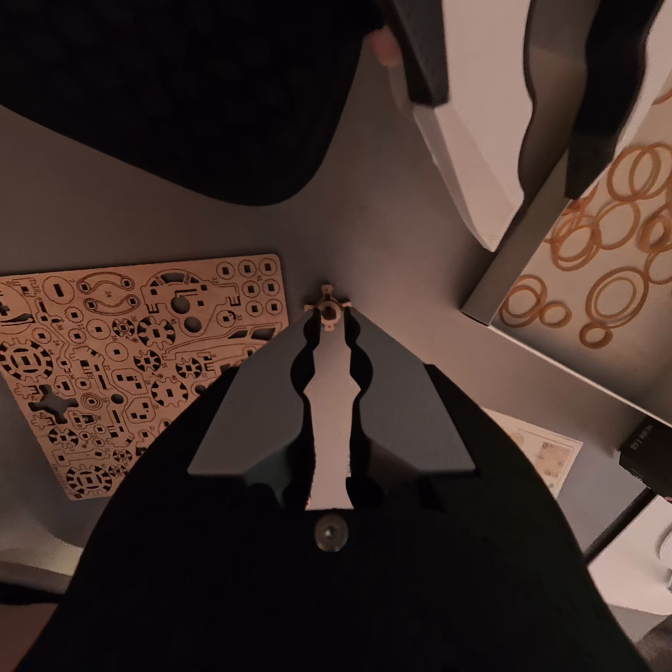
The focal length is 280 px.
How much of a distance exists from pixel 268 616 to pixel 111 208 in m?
0.193

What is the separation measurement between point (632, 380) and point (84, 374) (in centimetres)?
38.8

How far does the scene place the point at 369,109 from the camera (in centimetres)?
14.7

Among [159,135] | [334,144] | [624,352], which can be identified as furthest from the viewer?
[624,352]

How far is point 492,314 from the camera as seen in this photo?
0.511 ft

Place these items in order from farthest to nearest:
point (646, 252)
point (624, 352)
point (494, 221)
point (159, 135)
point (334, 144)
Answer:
point (624, 352) > point (646, 252) > point (334, 144) > point (159, 135) > point (494, 221)

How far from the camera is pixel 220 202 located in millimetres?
156

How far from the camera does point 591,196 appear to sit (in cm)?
16.4

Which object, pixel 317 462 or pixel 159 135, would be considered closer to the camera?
pixel 159 135

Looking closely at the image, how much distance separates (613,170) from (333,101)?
6.47 inches

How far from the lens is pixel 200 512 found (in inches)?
2.23

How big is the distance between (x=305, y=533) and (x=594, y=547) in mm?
392

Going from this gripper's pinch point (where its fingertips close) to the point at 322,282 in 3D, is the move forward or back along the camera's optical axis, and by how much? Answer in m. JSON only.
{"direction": "forward", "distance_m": 0.022}

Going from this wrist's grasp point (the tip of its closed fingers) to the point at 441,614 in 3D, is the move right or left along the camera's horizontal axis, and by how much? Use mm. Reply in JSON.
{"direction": "right", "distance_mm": 17}

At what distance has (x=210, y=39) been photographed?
12.0cm

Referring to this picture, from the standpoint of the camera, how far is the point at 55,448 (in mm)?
198

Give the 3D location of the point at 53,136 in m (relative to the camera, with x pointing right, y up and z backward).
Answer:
(-0.141, 0.100, -0.141)

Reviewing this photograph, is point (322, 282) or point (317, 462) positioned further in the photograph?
point (317, 462)

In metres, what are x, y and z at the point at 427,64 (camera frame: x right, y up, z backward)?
(0.020, 0.059, -0.061)

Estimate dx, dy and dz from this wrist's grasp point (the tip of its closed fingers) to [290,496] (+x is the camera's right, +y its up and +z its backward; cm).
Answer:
(-3.5, -14.0, -7.0)

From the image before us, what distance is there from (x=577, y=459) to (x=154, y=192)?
1.194 feet

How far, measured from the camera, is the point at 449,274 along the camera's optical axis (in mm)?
179

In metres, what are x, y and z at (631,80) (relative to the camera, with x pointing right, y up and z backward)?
(0.082, 0.071, -0.078)

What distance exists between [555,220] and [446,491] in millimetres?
148

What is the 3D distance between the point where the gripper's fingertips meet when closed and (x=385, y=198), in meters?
0.073

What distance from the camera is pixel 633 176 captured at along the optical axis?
6.50 inches

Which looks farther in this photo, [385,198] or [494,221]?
[385,198]
